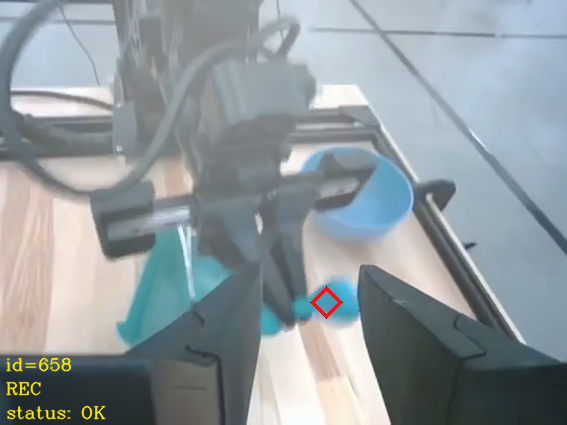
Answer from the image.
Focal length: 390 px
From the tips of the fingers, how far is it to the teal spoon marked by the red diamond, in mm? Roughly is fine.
106 millimeters
